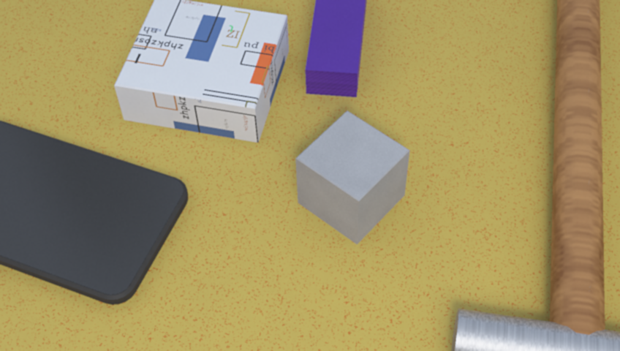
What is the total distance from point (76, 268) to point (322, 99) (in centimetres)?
16.7

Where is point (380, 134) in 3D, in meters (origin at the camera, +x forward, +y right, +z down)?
(0.457, 0.035, -0.020)

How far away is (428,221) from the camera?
0.473 metres

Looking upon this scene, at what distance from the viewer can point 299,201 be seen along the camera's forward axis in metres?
0.479

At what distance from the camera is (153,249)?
18.01 inches

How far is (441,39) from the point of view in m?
0.549

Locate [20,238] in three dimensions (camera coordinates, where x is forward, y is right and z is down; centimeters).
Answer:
(46.2, -14.6, 3.2)

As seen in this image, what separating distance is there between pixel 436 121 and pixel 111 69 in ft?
0.630

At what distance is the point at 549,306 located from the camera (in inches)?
17.44

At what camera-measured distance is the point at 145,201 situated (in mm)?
474

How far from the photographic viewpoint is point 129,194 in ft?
1.564

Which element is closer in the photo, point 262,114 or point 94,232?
point 94,232

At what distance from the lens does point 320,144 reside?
0.454 metres

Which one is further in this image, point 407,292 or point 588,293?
point 407,292

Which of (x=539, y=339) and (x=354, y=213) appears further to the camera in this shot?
(x=354, y=213)

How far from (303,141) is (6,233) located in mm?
163

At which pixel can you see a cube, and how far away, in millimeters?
(352, 176), 442 millimeters

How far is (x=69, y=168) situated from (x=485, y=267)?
0.223 m
